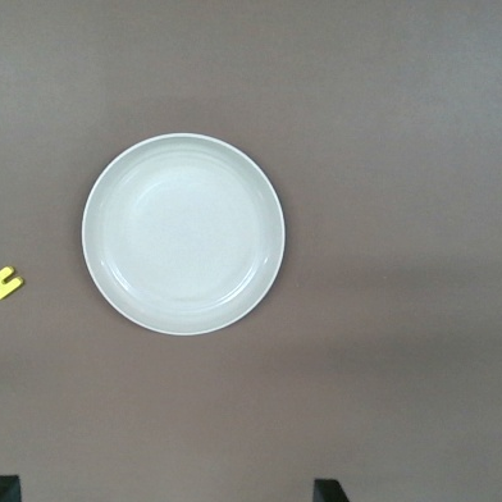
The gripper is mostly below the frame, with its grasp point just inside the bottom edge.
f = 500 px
how far in front of the tool tip is the plate near (182, 224), along the approach
[millimeters] Just the number. 352
